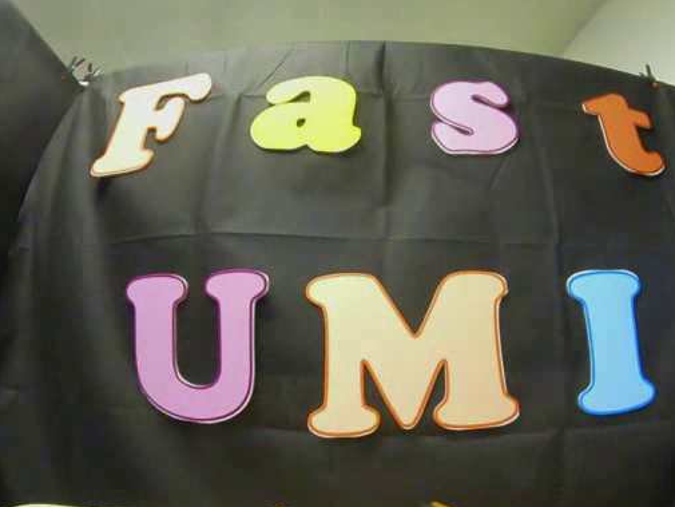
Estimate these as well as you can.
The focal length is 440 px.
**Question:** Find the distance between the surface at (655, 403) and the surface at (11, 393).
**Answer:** approximately 126.9 centimetres

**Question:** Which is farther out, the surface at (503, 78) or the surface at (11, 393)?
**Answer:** the surface at (503, 78)

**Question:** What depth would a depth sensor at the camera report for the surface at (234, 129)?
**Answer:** approximately 83.7 centimetres

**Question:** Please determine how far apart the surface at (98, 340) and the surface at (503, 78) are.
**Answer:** approximately 104.7 centimetres

